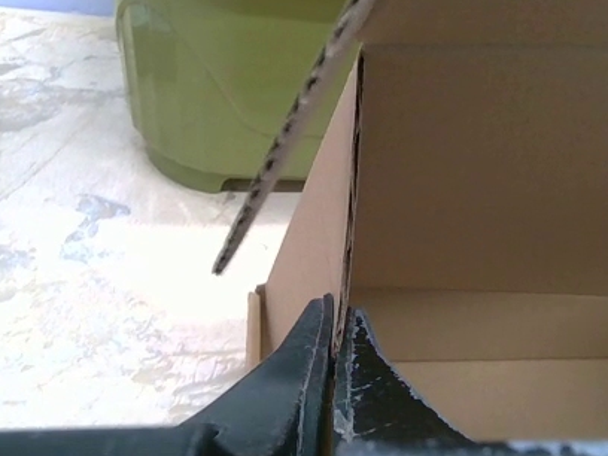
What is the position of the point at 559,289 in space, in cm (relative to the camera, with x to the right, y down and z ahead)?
(12.8, 3.1, 27.9)

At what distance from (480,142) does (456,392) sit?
0.18 m

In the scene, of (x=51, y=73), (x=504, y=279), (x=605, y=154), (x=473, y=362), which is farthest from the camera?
(x=51, y=73)

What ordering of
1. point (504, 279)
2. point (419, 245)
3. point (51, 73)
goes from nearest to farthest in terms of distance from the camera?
1. point (419, 245)
2. point (504, 279)
3. point (51, 73)

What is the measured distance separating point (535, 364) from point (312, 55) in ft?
0.72

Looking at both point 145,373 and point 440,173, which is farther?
point 145,373

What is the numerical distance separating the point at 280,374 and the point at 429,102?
0.10 metres

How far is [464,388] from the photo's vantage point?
1.027ft

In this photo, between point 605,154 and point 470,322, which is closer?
point 605,154

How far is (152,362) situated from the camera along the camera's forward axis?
0.31 m

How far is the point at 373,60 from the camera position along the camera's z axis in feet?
0.48

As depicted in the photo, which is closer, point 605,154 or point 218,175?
point 605,154

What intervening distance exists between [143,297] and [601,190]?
24.3 cm

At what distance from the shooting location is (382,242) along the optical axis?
0.23m

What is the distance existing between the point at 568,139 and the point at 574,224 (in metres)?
0.06

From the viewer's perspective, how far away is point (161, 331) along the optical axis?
0.32 m

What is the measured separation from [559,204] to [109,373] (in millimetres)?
227

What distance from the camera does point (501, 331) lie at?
307mm

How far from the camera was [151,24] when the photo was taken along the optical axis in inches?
12.28

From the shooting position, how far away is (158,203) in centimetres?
38.6

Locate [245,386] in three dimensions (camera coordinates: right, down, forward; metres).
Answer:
(-0.009, 0.026, 0.095)

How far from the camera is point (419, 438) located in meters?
0.07

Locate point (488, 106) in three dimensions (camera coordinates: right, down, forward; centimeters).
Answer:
(5.4, -3.5, 16.4)
